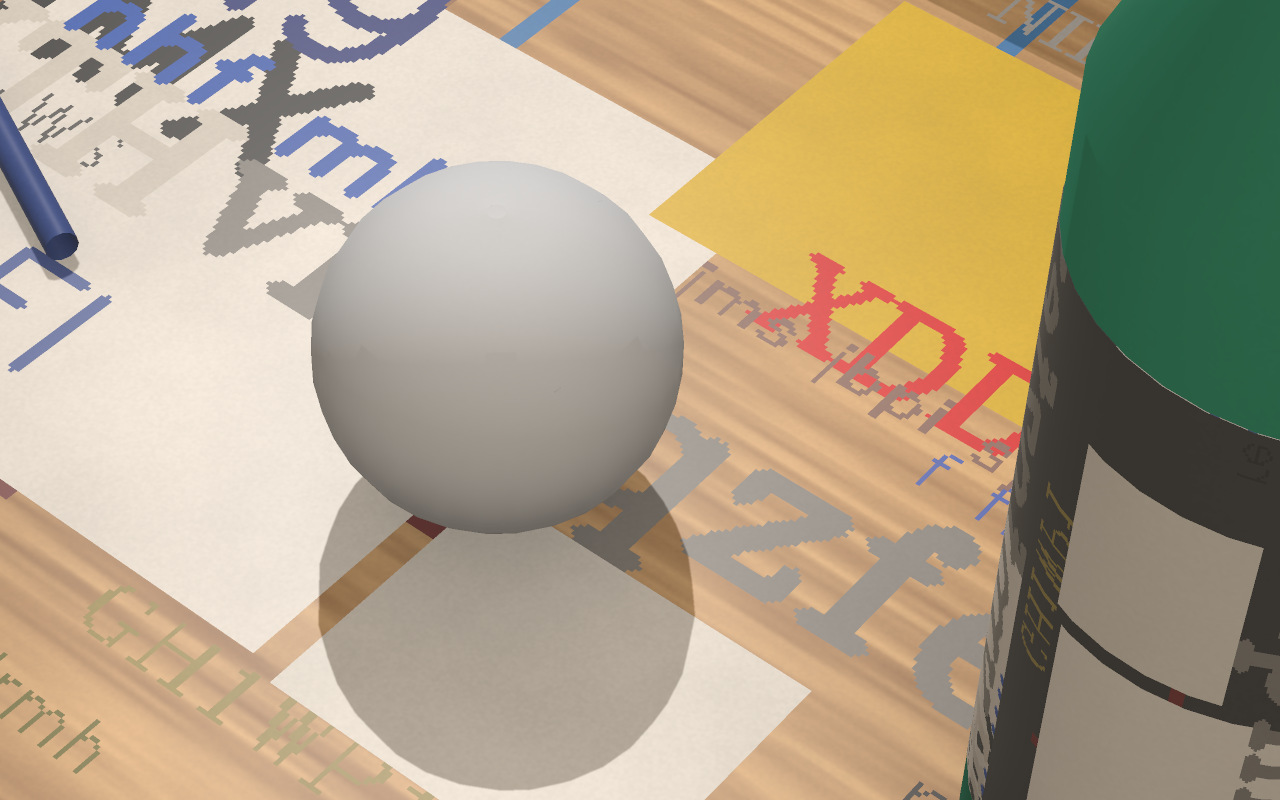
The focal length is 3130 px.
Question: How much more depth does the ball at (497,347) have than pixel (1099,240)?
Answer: About 9.2 centimetres further away.

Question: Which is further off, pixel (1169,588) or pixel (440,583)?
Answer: Looks like pixel (440,583).

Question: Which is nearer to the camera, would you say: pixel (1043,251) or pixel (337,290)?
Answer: Pixel (337,290) is closer.

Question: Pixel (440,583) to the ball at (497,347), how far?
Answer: Roughly 4.6 centimetres.

